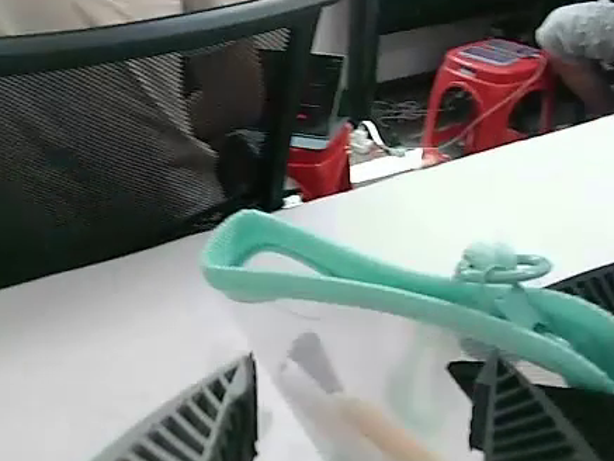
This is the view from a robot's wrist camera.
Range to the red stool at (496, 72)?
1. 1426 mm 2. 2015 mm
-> 2. 2015 mm
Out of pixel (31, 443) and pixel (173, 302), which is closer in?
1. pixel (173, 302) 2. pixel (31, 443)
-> 2. pixel (31, 443)
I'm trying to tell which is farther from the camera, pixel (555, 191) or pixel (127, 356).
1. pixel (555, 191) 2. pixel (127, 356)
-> 1. pixel (555, 191)
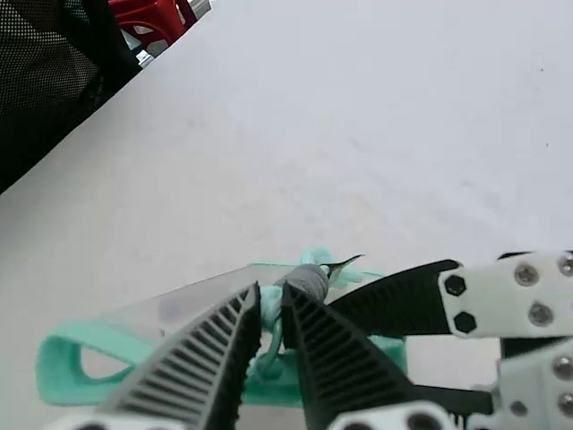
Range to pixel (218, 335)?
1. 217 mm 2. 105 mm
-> 2. 105 mm
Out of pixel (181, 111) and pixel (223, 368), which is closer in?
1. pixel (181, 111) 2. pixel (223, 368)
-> 2. pixel (223, 368)
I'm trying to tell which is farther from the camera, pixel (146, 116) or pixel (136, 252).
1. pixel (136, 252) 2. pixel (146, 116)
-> 2. pixel (146, 116)
